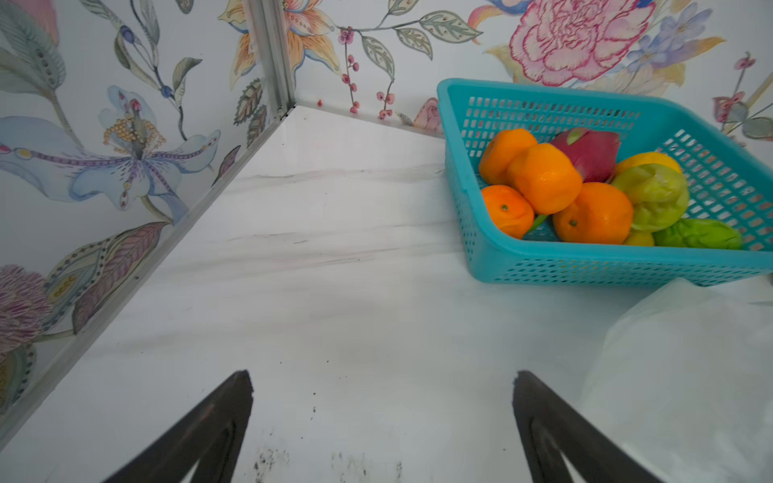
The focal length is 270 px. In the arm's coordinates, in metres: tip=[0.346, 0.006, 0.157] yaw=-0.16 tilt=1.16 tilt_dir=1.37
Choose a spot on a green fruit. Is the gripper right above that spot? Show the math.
Green fruit: at (653, 185)
Spot straight below the gripper: (364, 438)
Error right in the image ≈ 0.286 m
Error up in the image ≈ 0.187 m
Image right, in the arm's axes = (cos(yaw), sin(yaw)) = (cos(-0.16), sin(-0.16)) = (0.987, -0.159)
Image up, in the arm's axes = (-sin(yaw), cos(yaw)) = (0.159, 0.987)
Move = error right · image right + error up · image up = 0.286 · (0.987, -0.159) + 0.187 · (0.159, 0.987) = (0.312, 0.139) m
Target = tip + move = (0.346, 0.006) + (0.312, 0.139) = (0.658, 0.145) m
Distance to move = √(0.312² + 0.139²) = 0.342 m
Lined up (within 0.02 m)? 0.342 ≥ 0.02, so no
